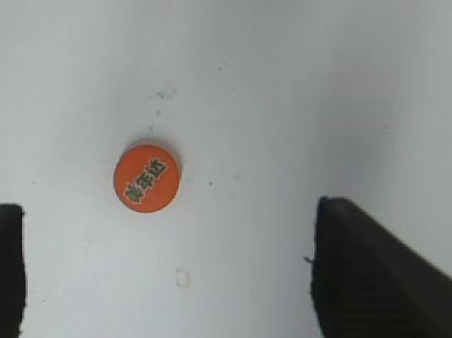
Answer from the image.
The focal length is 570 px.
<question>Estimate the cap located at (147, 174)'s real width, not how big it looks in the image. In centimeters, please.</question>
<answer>2.7 cm</answer>
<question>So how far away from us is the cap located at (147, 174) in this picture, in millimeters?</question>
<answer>239 mm</answer>
